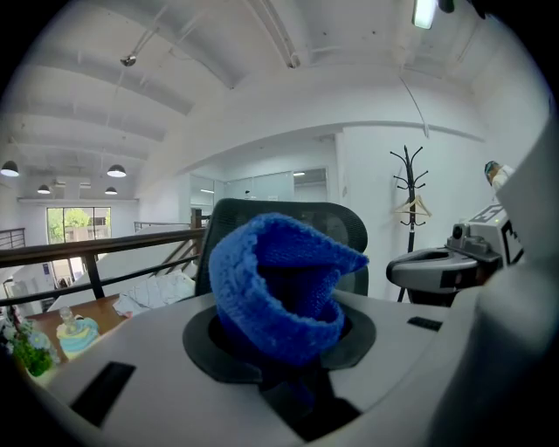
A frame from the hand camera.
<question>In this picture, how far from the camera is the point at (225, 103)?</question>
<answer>184.2 centimeters</answer>
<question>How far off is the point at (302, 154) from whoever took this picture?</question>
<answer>328.2 centimeters</answer>
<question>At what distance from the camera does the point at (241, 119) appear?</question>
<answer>171.2 centimeters</answer>
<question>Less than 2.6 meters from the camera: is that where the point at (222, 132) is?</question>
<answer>yes</answer>
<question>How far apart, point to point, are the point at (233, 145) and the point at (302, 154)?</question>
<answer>211.7 centimeters</answer>
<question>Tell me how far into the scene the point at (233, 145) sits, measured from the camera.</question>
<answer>177.7 centimeters</answer>
